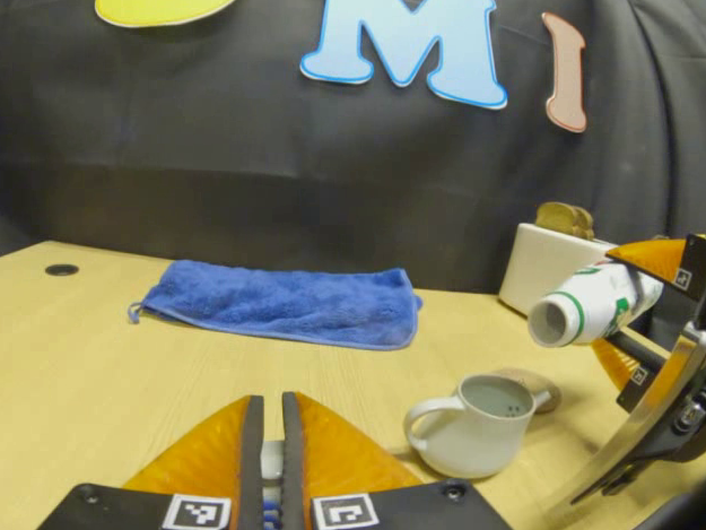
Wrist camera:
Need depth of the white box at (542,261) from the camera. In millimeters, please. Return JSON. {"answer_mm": 586}
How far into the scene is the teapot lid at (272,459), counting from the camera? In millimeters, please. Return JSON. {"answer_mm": 97}
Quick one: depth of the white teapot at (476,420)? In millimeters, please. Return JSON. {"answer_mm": 213}
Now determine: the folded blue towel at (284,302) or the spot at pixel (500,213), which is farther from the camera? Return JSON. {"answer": "spot at pixel (500,213)"}
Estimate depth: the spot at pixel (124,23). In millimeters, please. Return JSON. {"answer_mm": 402}
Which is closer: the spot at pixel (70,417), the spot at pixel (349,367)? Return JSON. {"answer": "spot at pixel (70,417)"}
